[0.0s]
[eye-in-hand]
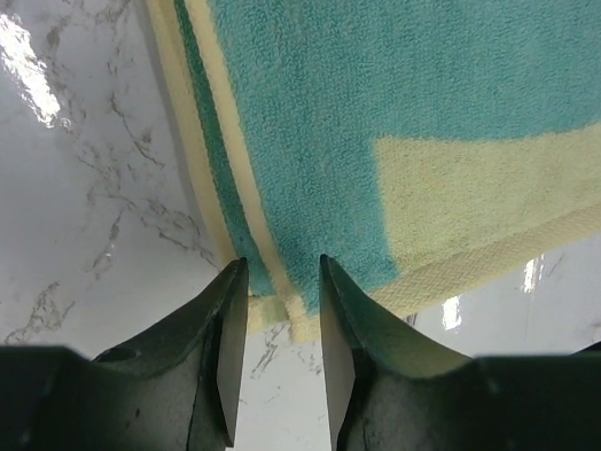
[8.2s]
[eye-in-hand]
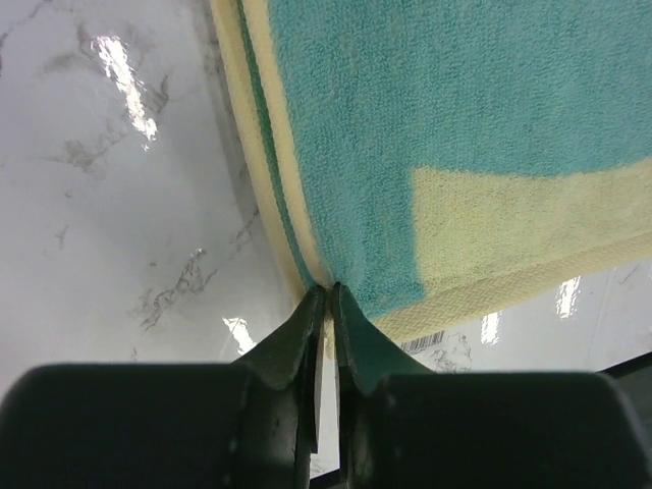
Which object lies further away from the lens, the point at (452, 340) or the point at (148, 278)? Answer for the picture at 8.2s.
the point at (452, 340)
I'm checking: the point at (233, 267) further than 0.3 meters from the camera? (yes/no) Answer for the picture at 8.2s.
no
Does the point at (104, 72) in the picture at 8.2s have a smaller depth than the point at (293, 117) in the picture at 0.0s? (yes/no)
yes
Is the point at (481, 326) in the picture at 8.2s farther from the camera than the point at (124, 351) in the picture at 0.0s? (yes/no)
yes
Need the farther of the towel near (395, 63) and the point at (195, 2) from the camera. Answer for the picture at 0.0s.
the towel near (395, 63)
